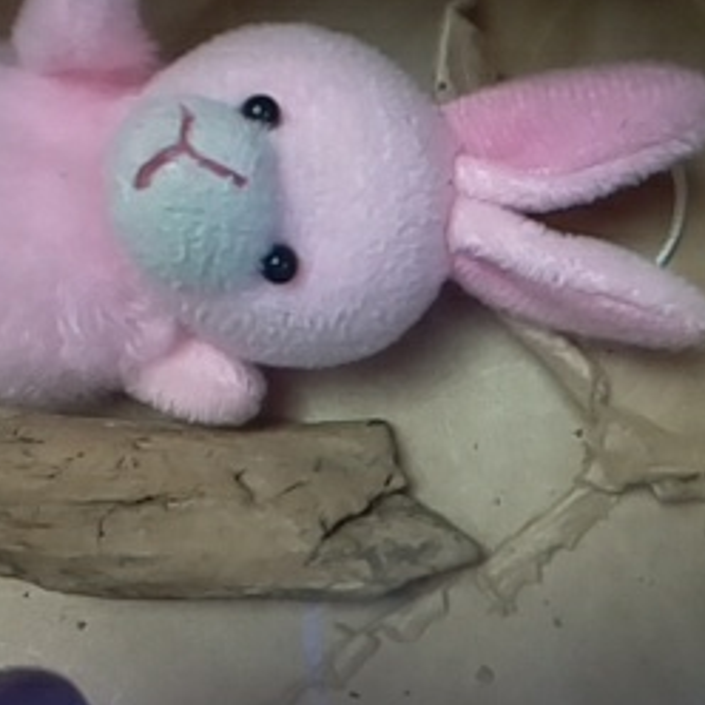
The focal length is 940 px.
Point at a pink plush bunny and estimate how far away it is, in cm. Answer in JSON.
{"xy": [183, 237], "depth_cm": 8.7}
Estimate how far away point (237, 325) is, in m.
0.099
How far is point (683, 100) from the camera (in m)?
0.099
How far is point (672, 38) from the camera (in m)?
0.127
